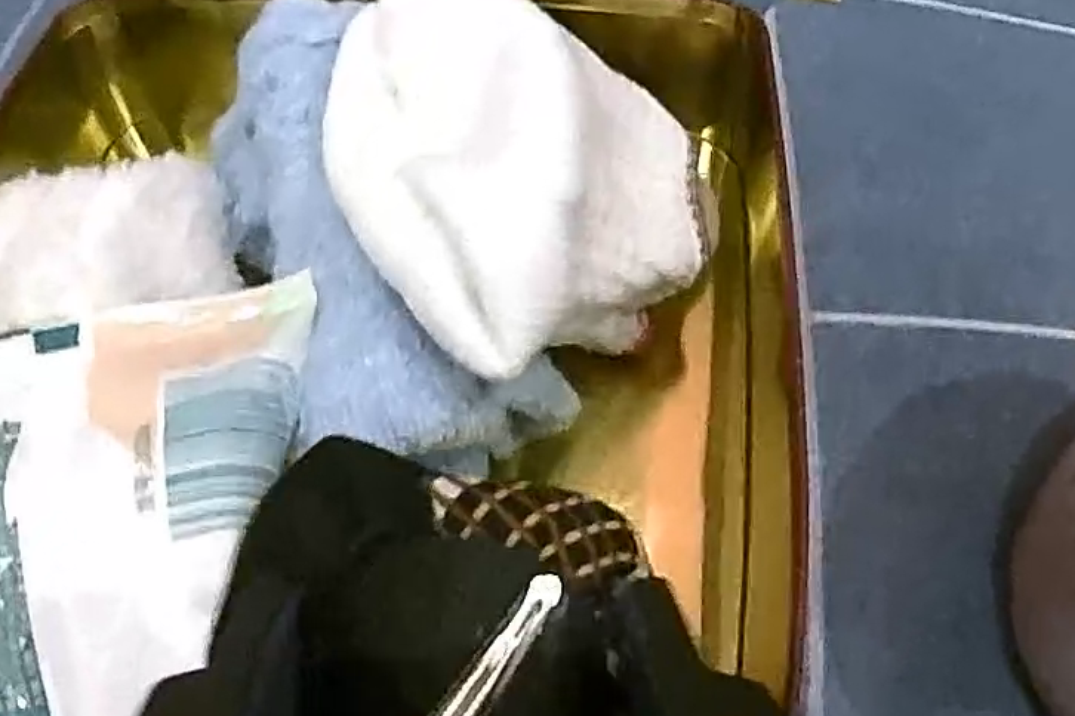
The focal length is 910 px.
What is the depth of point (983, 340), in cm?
19.0
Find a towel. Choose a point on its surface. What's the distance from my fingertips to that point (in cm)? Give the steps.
Where the fingertips would meet: pixel (455, 587), depth ~ 13.1 cm
Towel: pixel (511, 184), depth ~ 13.9 cm
Ahead = object depth - fingertip depth = 13.9 - 13.1 = 0.8 cm
Right of the fingertips ~ 0.9 cm
Down from the fingertips ~ -6.1 cm
Straight-line distance = sqrt(ahead**2 + right**2 + down**2) = sqrt(0.8**2 + 0.9**2 + (-6.1)**2) = 6.2 cm
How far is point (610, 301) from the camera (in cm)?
16.1
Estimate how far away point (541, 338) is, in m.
0.13
